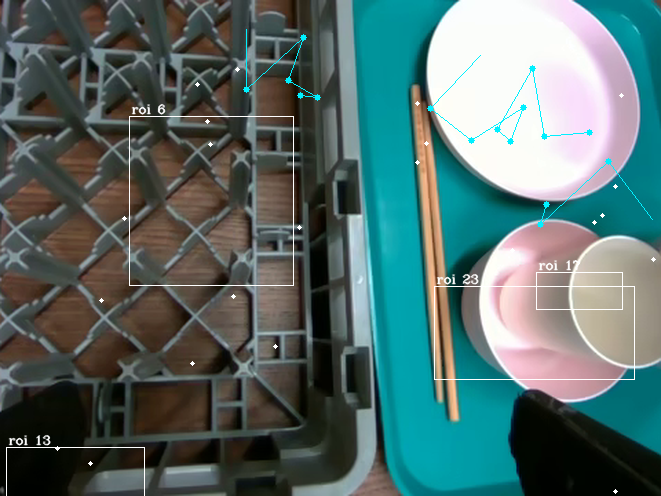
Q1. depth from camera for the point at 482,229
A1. ~36 centimeters

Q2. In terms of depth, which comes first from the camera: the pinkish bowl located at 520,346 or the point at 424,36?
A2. The pinkish bowl located at 520,346

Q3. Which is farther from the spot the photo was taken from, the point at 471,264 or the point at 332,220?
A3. The point at 471,264

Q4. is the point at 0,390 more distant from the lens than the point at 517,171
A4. No

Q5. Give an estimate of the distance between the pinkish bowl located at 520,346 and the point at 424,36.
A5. ~25 centimeters

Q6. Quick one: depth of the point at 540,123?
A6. ~38 centimeters

